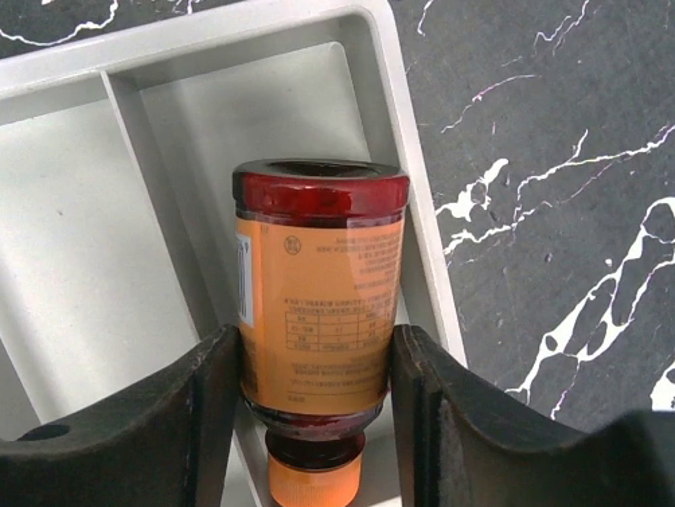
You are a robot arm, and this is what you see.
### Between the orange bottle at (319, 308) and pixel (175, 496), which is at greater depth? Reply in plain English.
Seen from the camera, of the orange bottle at (319, 308) and pixel (175, 496) the further one is the orange bottle at (319, 308).

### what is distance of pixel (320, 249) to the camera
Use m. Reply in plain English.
The depth of pixel (320, 249) is 0.121 m.

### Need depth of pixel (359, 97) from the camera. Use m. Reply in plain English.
The distance from the camera to pixel (359, 97) comes out to 0.164 m.

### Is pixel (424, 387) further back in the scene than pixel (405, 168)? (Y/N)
N

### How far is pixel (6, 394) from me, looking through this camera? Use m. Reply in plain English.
In this image, the depth of pixel (6, 394) is roughly 0.161 m.

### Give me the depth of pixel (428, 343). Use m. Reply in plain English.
Pixel (428, 343) appears at a camera distance of 0.122 m.

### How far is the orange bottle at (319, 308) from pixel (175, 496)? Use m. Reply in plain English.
Going straight from the orange bottle at (319, 308) to pixel (175, 496) covers 0.054 m.

